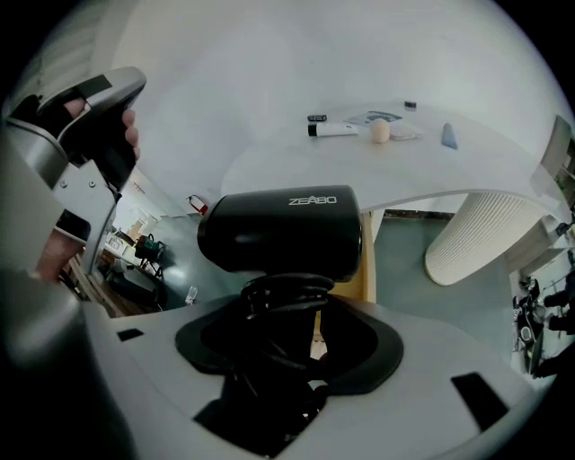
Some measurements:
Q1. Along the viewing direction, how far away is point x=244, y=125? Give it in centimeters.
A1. 64.0 cm

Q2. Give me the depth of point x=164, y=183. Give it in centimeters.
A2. 135.4 cm

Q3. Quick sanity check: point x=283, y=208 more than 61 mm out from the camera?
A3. yes

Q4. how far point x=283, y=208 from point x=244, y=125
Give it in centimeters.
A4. 82.4 cm

